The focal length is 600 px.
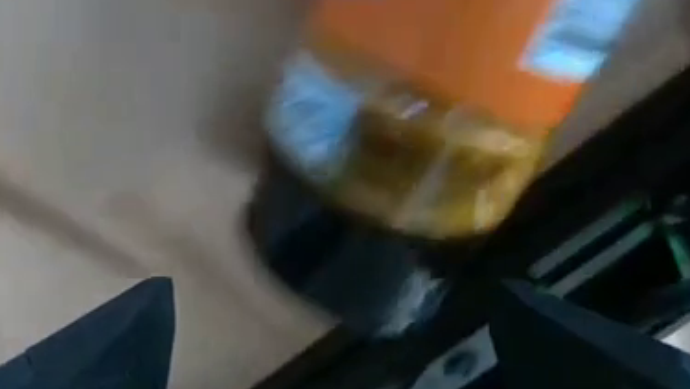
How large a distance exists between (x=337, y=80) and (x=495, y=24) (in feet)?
0.083

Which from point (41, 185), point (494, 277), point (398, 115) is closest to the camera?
point (398, 115)

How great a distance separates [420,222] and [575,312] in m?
0.027

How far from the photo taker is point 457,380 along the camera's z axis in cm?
17.1

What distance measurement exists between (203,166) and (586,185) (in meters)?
0.102

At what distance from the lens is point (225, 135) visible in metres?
0.131

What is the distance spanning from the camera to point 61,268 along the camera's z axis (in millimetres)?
135

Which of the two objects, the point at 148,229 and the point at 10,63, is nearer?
the point at 10,63

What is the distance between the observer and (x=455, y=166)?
100mm

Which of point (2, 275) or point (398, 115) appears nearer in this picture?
point (398, 115)

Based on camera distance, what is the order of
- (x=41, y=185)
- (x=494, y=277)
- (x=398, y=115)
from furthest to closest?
1. (x=494, y=277)
2. (x=41, y=185)
3. (x=398, y=115)

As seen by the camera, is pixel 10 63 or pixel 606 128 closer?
pixel 10 63

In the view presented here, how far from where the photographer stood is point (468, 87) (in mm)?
94

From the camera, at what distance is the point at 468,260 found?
17.2cm

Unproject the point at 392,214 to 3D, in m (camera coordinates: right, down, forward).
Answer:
(0.008, 0.003, 0.103)

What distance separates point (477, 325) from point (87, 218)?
104 mm

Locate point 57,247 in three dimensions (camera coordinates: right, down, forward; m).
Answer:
(-0.066, 0.012, 0.131)

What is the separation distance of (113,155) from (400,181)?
0.208 ft

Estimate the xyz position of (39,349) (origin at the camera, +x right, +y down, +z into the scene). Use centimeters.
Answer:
(-3.9, 2.0, 7.2)

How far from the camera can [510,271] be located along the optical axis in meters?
0.166

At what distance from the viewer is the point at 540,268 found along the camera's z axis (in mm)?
166

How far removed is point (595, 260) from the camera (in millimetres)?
170

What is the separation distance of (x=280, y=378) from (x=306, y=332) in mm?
16
